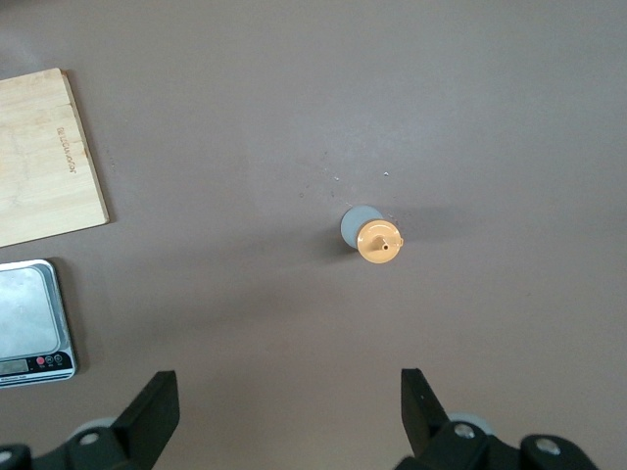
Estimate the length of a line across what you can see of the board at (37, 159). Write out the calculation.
Real size ~ 24.2 cm
Edges: (19, 76), (54, 234)
Size in pixels = sqrt((54 - 19)**2 + (234 - 76)**2) = 162 px
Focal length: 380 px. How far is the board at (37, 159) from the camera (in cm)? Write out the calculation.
Depth = focal length * real size / size in pixels = 380 * 24.2 / 162 = 56.8 cm
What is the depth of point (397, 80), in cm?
58.3
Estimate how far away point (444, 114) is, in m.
0.59
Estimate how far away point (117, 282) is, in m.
0.62
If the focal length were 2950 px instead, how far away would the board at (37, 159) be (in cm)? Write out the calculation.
Depth = focal length * real size / size in pixels = 2950 * 24.2 / 162 = 440.7 cm
